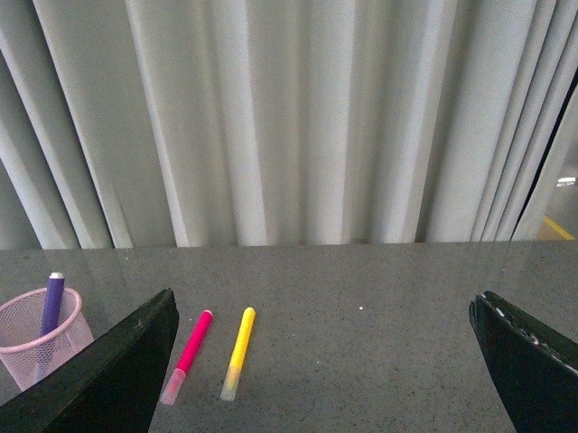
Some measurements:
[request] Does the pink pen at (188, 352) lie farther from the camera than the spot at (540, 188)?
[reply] No
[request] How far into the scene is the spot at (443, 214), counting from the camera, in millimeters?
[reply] Roughly 649 mm
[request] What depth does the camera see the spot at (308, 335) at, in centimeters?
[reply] Roughly 46.9 cm
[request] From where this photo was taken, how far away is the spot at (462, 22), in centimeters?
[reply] Roughly 50.4 cm
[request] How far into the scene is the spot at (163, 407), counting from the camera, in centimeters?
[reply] Roughly 38.2 cm
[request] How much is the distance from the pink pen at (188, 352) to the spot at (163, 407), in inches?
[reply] Roughly 2.6 in
